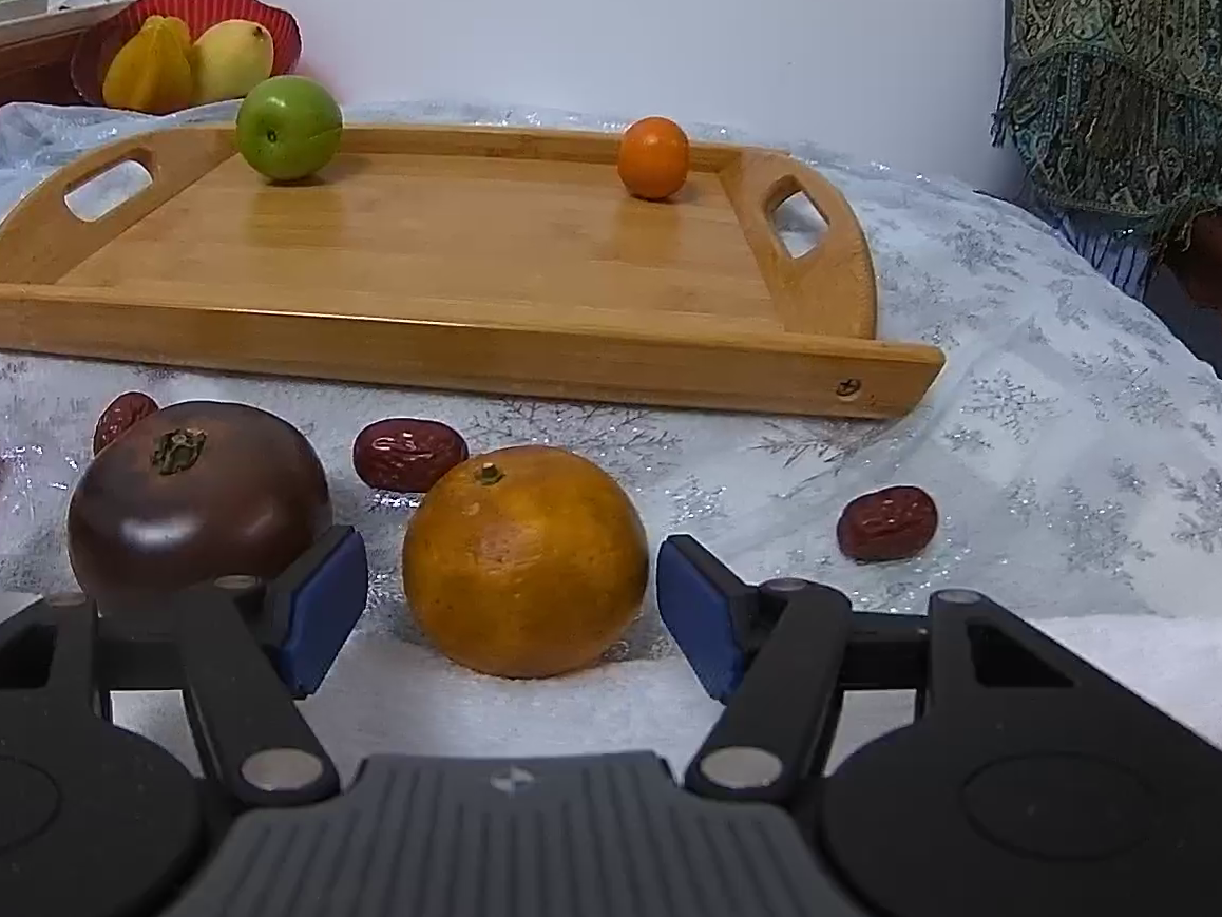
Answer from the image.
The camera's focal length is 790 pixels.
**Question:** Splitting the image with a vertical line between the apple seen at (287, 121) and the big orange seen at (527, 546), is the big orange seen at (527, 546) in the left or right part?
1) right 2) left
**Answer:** 1

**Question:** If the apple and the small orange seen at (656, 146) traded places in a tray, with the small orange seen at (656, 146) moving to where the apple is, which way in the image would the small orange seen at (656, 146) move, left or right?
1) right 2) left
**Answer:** 2

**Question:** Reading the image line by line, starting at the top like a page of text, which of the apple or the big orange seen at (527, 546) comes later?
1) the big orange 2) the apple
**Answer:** 1

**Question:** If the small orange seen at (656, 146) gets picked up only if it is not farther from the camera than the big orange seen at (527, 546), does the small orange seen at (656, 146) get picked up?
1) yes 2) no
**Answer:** 2

